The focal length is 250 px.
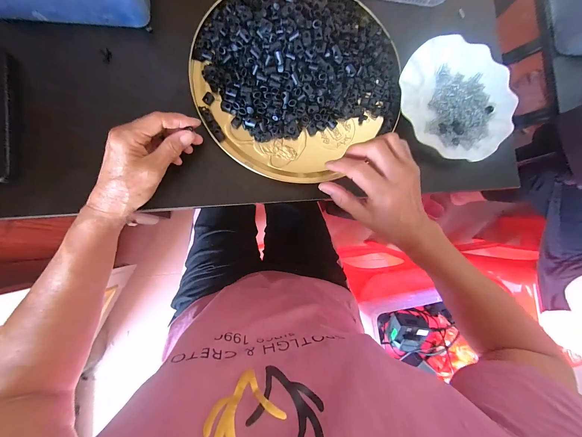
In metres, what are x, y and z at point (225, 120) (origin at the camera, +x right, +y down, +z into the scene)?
(-0.090, -0.135, 0.342)

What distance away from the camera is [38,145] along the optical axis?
0.387 metres

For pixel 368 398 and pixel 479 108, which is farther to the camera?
pixel 479 108

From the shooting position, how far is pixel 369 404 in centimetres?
17.4

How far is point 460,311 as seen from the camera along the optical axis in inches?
12.61

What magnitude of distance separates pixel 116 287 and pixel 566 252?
1.279 metres

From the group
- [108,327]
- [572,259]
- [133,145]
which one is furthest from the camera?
[108,327]

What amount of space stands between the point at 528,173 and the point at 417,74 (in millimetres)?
713

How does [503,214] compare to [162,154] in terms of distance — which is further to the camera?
[503,214]

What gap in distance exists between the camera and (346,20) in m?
0.359

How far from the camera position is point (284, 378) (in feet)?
0.654

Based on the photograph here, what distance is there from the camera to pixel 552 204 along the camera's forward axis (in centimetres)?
68.5

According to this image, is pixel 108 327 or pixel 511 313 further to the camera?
pixel 108 327

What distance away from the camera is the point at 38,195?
0.413 metres

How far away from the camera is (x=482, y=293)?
302 mm

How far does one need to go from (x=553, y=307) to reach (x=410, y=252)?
0.653 m

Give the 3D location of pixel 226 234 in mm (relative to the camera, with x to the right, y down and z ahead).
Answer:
(-127, 31, 490)

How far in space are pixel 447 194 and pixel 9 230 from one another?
1435 millimetres

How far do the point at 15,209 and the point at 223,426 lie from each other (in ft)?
1.535

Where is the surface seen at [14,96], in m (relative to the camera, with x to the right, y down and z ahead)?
(-0.386, -0.171, 0.347)

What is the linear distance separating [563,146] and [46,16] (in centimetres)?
78.9

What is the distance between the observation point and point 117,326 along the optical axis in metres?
0.925

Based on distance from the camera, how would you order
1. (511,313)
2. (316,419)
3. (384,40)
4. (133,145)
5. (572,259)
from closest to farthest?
1. (316,419)
2. (133,145)
3. (511,313)
4. (384,40)
5. (572,259)
